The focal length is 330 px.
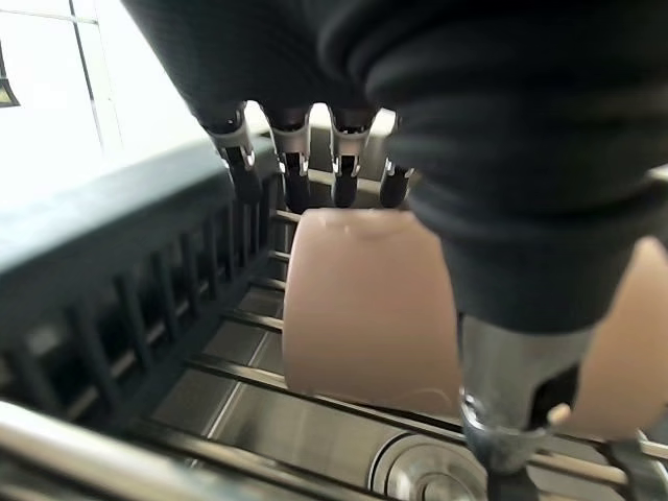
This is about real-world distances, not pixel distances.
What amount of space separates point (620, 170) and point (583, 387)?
85 millimetres

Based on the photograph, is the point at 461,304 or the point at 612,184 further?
the point at 461,304

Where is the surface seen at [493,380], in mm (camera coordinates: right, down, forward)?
(35, 26, 76)

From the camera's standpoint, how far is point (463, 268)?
6.5 cm

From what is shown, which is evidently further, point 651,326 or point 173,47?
point 651,326

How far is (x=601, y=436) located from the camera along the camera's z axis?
0.119 m

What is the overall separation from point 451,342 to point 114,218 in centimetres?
10.9

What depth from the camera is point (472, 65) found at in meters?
0.044

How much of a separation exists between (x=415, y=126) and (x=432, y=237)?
62 mm

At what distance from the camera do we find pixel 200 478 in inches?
2.81

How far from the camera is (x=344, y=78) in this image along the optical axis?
60mm

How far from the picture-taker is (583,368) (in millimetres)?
102

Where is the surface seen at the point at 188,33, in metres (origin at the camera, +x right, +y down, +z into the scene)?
(-0.031, -0.048, 0.066)

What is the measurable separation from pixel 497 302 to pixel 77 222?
106mm

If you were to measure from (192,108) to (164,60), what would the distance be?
18 millimetres

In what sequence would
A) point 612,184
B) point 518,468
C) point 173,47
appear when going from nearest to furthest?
1. point 612,184
2. point 173,47
3. point 518,468

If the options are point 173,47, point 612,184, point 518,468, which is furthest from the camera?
point 518,468

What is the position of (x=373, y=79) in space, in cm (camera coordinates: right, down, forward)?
(0.5, -3.1, 5.4)

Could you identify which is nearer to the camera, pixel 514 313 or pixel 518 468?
pixel 514 313

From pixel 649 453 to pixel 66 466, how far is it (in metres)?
0.192

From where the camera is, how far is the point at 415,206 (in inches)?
2.52

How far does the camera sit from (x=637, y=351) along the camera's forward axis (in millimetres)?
100

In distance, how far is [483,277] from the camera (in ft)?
0.205
